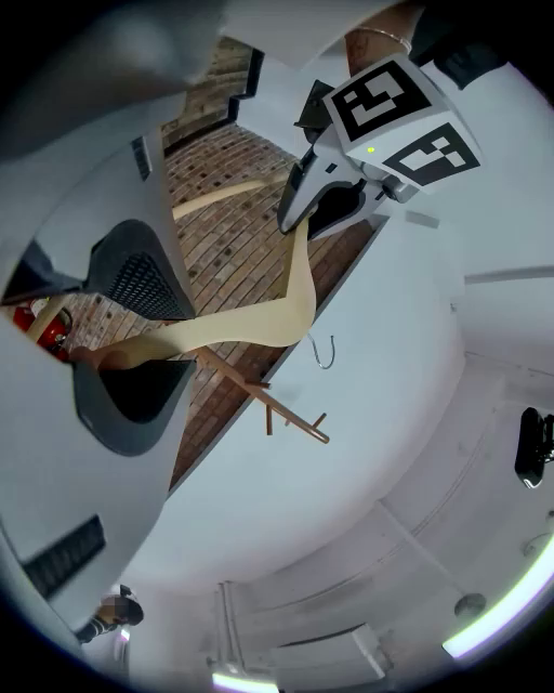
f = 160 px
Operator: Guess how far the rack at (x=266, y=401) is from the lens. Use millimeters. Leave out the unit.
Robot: 502
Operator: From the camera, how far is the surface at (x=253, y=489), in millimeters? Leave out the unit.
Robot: 739
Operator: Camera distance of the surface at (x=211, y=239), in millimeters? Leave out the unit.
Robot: 688
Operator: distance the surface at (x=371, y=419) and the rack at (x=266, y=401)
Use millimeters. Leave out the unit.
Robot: 779
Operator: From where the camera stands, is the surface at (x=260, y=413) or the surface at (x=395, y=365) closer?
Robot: surface at (x=260, y=413)
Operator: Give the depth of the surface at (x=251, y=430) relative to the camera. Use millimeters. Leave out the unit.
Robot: 695
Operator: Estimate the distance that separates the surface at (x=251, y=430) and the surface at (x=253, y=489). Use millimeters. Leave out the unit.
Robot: 422
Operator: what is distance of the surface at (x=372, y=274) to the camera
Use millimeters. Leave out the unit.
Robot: 777
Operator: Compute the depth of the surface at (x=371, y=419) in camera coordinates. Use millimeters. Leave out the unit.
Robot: 884
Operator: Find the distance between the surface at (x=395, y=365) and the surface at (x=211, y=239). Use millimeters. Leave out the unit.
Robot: 1254
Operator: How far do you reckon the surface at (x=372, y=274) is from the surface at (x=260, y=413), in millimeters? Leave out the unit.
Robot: 915
